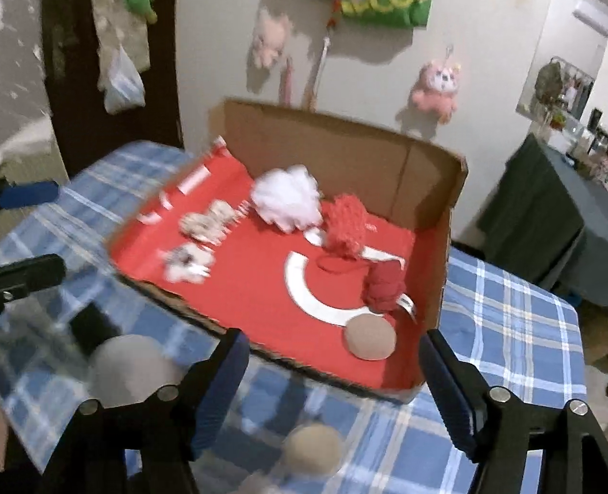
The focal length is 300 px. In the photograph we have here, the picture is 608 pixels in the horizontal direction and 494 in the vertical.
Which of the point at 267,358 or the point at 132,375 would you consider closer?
the point at 132,375

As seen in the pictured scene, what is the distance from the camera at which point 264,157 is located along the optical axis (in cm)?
44.2

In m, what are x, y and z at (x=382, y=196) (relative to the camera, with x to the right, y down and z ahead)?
(0.109, -0.072, 0.402)

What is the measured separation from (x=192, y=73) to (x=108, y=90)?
54.3cm

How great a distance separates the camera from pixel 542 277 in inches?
23.02

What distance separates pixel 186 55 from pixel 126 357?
1.754 meters

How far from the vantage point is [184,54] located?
1335 millimetres

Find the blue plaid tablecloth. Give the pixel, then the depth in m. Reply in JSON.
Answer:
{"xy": [516, 316], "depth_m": 0.316}

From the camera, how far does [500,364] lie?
267mm

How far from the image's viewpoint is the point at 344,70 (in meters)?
1.104

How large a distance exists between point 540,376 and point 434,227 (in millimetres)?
255

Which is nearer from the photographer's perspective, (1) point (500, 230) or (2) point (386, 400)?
(2) point (386, 400)

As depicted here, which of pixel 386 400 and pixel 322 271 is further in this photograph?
pixel 322 271

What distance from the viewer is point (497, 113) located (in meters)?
0.921

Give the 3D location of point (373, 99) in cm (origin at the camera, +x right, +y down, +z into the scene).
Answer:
(28.6, -63.7, 113.9)

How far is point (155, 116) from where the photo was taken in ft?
4.745

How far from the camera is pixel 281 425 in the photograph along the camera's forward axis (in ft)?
0.751

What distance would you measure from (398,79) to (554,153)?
0.689m

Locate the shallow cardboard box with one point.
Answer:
(434, 258)
